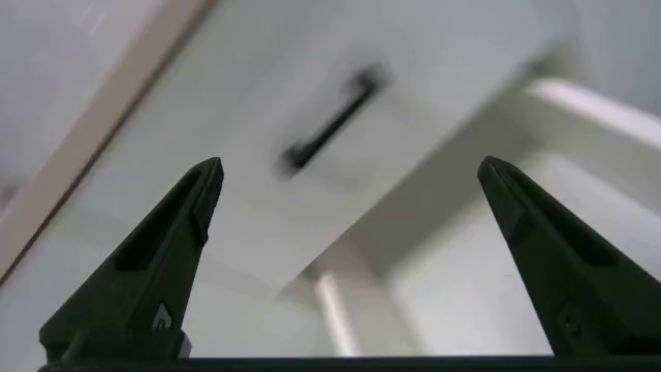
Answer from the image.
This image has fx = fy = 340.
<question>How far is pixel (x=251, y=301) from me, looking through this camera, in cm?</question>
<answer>That's 33.9 cm.</answer>
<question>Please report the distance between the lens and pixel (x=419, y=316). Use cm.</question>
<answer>Looks like 43.4 cm.</answer>
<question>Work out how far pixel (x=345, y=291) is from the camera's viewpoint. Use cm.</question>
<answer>Close to 37.2 cm.</answer>
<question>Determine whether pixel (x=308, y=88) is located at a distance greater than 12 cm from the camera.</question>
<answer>Yes</answer>
